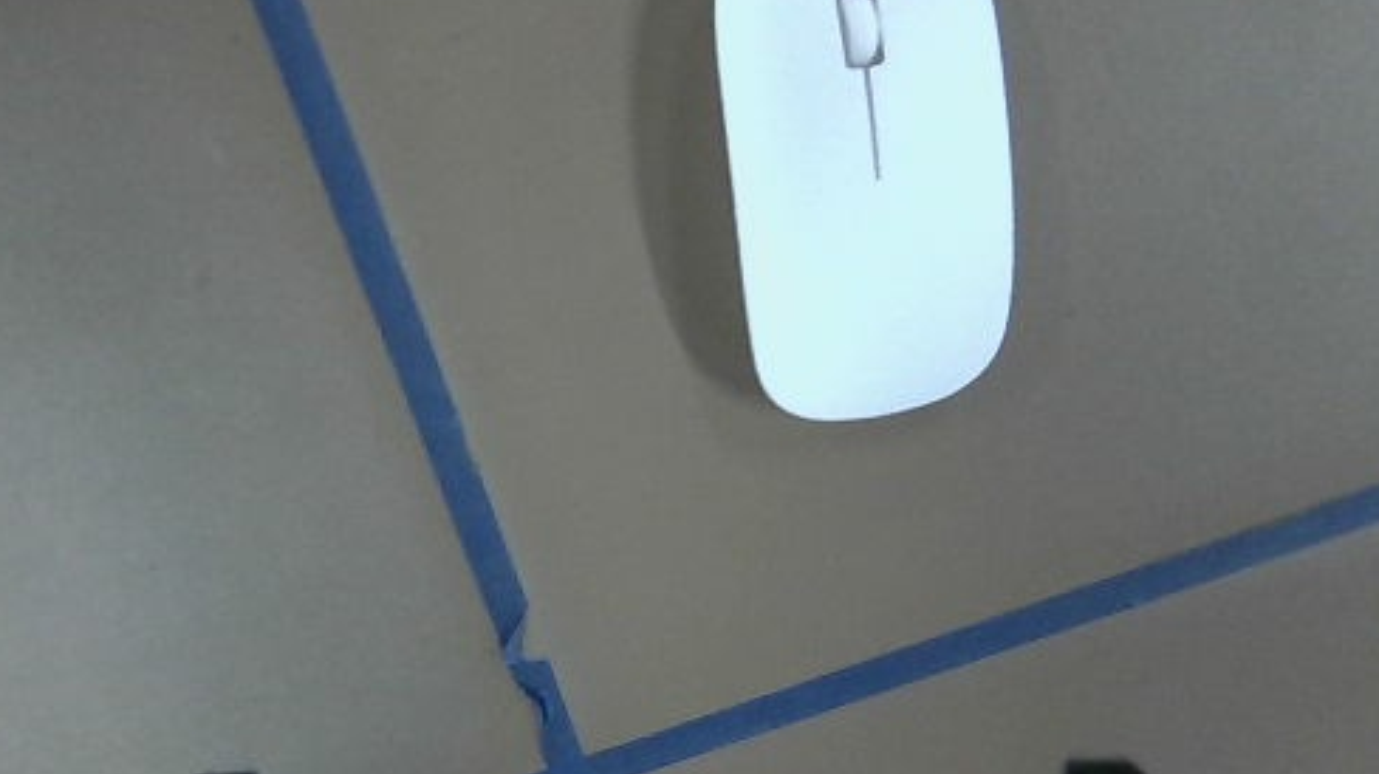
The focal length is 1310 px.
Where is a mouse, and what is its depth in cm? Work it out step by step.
Location: (854, 9)
Edge pixels: (731, 166), (1006, 135)
Size in pixels = √((1006 − 731)² + (166 − 135)²) = 277 px
Physical size ≈ 5.7 cm
Depth = focal length × physical size ÷ size in pixels = 1310 × 5.7 ÷ 277 = 27.0 cm
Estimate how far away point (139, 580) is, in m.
0.306
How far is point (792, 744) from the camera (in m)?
0.328
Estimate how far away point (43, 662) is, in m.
0.310
